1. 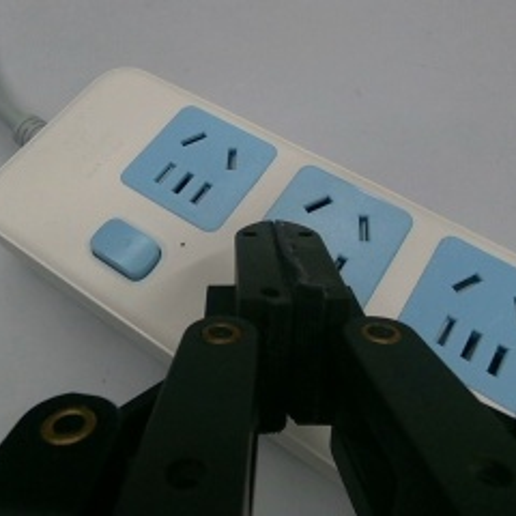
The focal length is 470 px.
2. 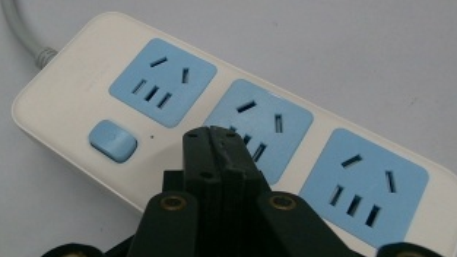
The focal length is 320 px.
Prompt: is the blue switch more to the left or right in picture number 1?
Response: Left.

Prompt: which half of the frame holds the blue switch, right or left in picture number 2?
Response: Left.

